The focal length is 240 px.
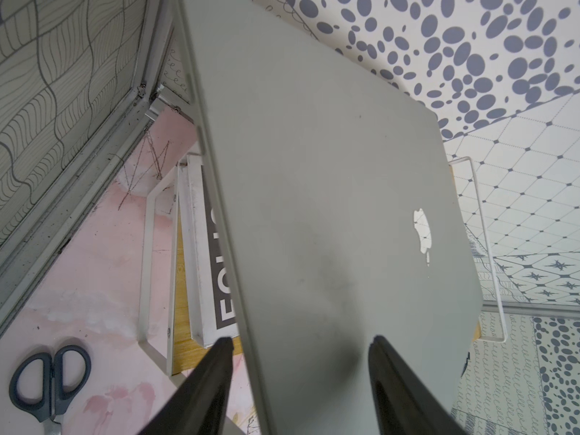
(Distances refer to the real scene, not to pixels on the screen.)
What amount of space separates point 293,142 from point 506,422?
1.111 metres

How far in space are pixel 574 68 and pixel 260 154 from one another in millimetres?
376

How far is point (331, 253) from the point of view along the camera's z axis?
0.098 m

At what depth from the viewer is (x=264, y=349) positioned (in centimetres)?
6.9

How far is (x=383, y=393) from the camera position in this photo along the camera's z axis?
8.1cm

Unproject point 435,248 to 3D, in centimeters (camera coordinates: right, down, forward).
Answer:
(11.9, 2.3, 19.4)

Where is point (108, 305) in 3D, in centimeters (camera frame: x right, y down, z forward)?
(-24.8, 11.3, 34.8)

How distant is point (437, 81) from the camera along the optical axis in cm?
29.8

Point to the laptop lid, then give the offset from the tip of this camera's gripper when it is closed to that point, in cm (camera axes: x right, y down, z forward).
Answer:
[316, 226], offset (0.6, -4.5, 0.0)

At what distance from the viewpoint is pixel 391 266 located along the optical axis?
0.134 metres

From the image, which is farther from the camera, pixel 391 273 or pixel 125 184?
pixel 125 184

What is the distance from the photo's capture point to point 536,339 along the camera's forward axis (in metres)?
0.758

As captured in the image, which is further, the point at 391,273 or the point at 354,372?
the point at 391,273

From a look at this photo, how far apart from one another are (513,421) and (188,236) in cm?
107.8

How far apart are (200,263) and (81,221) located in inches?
9.24

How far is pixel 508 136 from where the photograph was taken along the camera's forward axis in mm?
327

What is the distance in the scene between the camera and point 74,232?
1.112 feet

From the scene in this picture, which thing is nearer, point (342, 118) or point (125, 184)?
point (342, 118)
